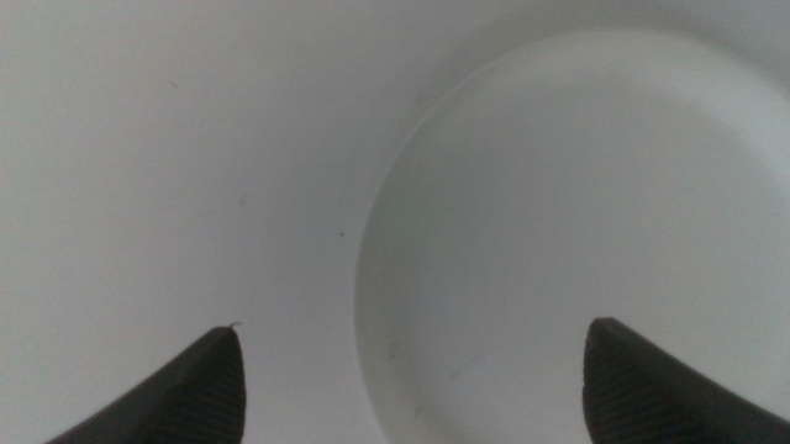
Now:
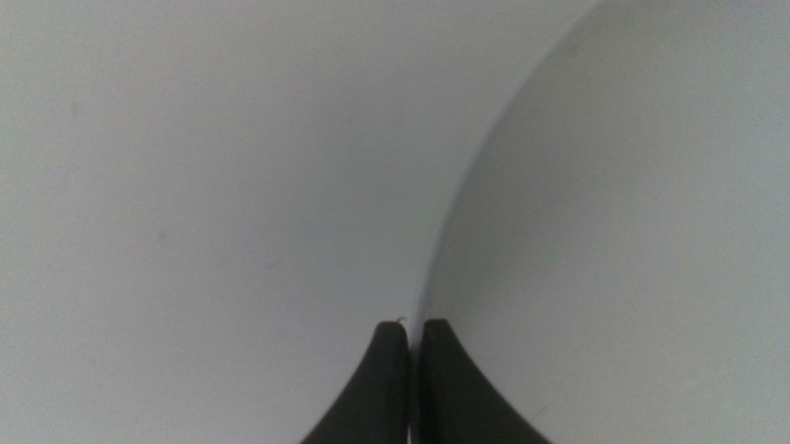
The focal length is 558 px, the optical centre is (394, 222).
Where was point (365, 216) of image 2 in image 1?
[408, 199]
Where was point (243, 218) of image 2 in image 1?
[301, 196]
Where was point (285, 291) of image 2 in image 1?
[333, 264]
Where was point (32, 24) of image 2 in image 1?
[144, 26]
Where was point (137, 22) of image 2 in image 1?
[227, 28]
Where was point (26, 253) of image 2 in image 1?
[117, 215]
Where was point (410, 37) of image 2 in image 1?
[452, 46]
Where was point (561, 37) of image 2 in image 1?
[585, 50]
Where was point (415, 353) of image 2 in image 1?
on the gripper
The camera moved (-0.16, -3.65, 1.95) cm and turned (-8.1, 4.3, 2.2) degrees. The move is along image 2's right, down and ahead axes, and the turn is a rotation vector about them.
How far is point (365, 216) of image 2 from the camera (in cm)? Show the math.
In image 1: (408, 199)
Lens distortion: small
With the camera's turn undone = (408, 199) rotated by (8.1, -4.3, -2.2) degrees = (363, 119)
Shift in y = 119 − 216 = -97 px
Pixels from centre = 119 − 222 = -103 px
Depth = (focal length × move down − pixels from centre × move ahead) / shift = (558 × (-3.65) − (-103) × 1.95) / (-97) = (-2036.7 − (-200.85)) / (-97) = -1835.85 / (-97) = 18.9 cm
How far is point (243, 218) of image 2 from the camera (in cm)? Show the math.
In image 1: (301, 196)
Lens distortion: small
With the camera's turn undone = (301, 196) rotated by (8.1, -4.3, -2.2) degrees = (253, 119)
Shift in y = 119 − 218 = -99 px
Pixels from centre = 119 − 222 = -103 px
Depth = (focal length × move down − pixels from centre × move ahead) / shift = (558 × (-3.65) − (-103) × 1.95) / (-99) = (-2036.7 − (-200.85)) / (-99) = -1835.85 / (-99) = 18.5 cm
